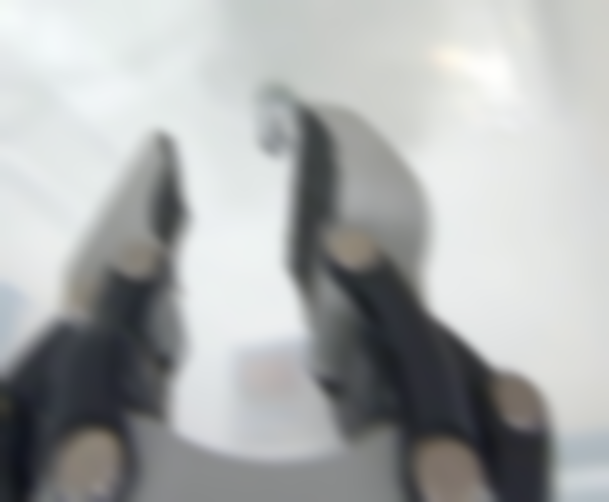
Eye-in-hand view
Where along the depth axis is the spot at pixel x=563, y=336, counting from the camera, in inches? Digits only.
9.9

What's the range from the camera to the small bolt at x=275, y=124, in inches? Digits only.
5.3

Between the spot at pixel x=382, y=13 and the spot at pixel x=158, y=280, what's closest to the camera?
spot at pixel x=158, y=280

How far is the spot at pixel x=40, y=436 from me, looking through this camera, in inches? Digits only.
2.9

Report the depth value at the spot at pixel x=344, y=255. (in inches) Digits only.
3.5

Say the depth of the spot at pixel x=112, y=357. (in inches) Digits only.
2.9

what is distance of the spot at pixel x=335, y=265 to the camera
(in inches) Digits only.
3.5

